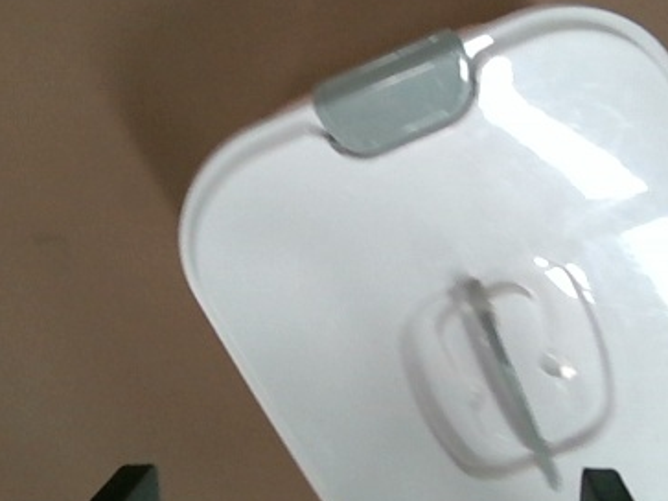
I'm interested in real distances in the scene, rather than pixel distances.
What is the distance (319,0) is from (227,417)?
30.7cm

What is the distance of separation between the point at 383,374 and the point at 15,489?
0.361 meters

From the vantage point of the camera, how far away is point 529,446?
0.375 meters

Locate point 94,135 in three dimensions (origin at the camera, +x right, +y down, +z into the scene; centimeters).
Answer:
(-14.4, -7.0, 45.2)

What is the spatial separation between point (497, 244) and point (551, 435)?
121 millimetres

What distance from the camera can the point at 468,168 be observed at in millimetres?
304

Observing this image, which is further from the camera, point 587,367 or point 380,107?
point 587,367

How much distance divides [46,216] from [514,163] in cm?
31.1

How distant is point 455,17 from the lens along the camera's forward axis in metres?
0.426

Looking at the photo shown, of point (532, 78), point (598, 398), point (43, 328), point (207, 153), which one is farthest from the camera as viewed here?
point (43, 328)

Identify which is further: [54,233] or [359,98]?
[54,233]

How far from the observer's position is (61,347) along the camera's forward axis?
1.693 ft

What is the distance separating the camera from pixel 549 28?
0.282 metres

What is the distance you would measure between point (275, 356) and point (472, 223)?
0.112 meters

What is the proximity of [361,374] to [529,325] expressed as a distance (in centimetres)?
8.5

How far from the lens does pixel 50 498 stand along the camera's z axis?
57.3 centimetres

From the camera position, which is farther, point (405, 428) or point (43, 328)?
point (43, 328)

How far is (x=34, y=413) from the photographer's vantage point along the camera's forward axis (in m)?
0.539

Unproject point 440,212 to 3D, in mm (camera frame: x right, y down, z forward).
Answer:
(48, -17, 313)

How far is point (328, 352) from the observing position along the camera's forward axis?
1.126 feet

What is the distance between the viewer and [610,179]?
1.011 ft

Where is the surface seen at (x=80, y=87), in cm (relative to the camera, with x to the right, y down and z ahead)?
(-14.9, -9.7, 44.0)

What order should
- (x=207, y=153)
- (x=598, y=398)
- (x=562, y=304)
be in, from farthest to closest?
(x=207, y=153)
(x=598, y=398)
(x=562, y=304)
